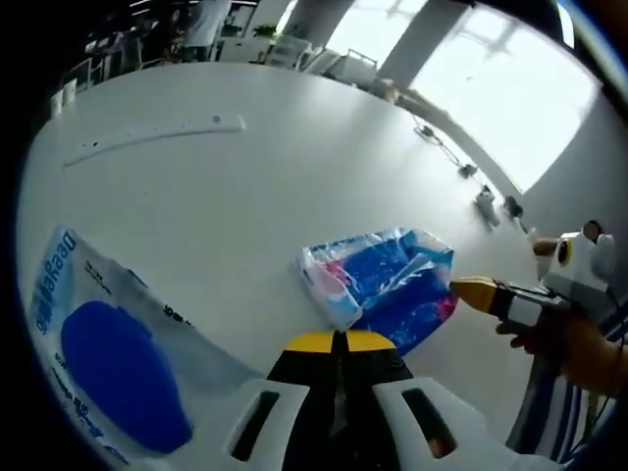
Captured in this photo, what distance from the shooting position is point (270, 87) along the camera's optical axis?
377mm

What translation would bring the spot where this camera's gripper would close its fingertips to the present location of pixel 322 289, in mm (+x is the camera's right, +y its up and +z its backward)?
(-5, 19, -9)

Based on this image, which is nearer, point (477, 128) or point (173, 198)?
point (173, 198)

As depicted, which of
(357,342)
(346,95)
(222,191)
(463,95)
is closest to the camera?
(357,342)

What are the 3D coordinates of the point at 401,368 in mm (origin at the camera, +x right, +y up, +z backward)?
(27, -51, -70)

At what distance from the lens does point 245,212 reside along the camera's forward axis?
16.2 centimetres

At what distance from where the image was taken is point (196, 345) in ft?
0.278

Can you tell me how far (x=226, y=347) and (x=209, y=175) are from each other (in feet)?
0.502

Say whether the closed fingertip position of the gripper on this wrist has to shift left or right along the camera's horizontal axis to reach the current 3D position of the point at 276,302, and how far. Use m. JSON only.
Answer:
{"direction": "left", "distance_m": 0.036}

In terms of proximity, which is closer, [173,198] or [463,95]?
[173,198]

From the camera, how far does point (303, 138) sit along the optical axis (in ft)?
0.900

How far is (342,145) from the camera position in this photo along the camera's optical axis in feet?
1.019

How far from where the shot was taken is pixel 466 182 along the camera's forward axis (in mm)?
604

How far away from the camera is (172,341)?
79mm

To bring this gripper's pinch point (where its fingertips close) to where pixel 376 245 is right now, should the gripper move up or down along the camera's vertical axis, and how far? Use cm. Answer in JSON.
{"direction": "up", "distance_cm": 4.7}

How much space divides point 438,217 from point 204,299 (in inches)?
13.09

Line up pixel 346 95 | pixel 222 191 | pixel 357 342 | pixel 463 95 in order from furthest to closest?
pixel 463 95 > pixel 346 95 > pixel 222 191 > pixel 357 342

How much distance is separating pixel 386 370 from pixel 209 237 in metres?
0.141

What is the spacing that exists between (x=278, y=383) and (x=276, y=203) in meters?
0.152

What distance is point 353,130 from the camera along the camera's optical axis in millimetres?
379

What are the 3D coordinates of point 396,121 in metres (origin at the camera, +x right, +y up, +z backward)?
(0.232, 0.443, -0.652)

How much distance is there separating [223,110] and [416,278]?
13.56 inches

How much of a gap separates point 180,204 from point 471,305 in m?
0.273

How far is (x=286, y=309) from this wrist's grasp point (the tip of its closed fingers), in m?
0.031

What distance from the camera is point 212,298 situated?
113 mm

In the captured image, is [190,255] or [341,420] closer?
[341,420]

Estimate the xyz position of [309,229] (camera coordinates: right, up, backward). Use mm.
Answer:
(-21, 11, -181)
